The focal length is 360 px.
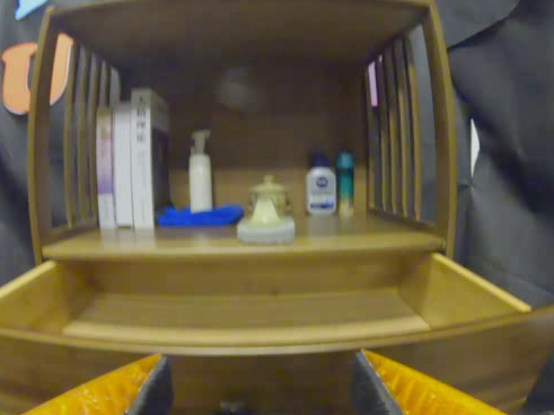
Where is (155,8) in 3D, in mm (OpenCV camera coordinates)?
(-163, -313, 403)

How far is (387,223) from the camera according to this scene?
1.923 ft

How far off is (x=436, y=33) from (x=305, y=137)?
0.389 meters

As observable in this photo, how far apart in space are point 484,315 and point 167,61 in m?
0.708

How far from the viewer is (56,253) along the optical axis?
387 millimetres

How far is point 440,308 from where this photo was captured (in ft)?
1.269

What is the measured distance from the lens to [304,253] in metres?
0.414

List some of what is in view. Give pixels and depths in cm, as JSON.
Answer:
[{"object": "countertop", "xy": [326, 240], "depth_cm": 46.0}, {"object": "blue cloth", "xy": [201, 218], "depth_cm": 60.1}, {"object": "shelf roof", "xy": [247, 18], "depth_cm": 47.0}, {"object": "small white bottle", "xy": [322, 185], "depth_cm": 71.1}, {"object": "white pump bottle", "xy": [201, 171], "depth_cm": 68.5}, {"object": "cream lidded jar", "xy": [266, 211], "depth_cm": 45.2}]

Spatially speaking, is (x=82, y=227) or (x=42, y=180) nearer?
(x=42, y=180)

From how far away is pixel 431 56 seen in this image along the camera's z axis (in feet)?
1.364

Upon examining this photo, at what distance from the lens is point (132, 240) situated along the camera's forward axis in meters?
0.463

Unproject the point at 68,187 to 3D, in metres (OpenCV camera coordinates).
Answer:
(-0.315, -0.036, 0.484)

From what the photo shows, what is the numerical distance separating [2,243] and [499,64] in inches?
62.47

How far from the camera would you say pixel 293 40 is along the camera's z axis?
22.46 inches

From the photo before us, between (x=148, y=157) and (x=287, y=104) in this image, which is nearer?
(x=148, y=157)

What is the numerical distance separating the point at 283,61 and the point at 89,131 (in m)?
0.409

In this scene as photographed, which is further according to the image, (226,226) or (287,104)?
(287,104)

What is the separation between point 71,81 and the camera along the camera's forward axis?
0.472 metres
